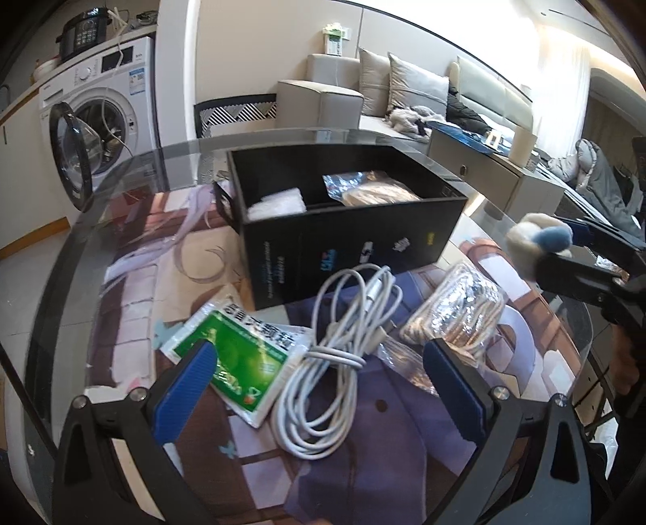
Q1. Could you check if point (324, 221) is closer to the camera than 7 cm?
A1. no

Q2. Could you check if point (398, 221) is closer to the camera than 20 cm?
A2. yes

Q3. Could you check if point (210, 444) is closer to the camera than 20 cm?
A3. yes

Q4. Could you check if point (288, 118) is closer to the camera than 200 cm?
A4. yes

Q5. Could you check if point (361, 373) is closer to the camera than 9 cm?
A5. no

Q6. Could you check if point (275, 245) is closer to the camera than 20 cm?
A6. yes

